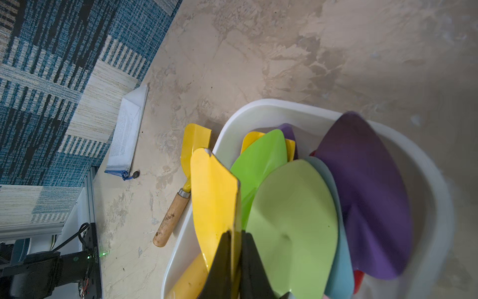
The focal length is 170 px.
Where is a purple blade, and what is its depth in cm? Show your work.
Location: (367, 194)
Endpoints: (341, 206), (403, 183)
Apparent span = sqrt((403 - 341)**2 + (206 - 183)**2) = 66 px
True span ~ 3.8 cm
Depth = focal length * true span / apparent span = 170 * 3.8 / 66 = 9.8 cm
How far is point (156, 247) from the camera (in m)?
0.32
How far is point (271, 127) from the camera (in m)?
0.18
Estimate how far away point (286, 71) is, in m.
0.22
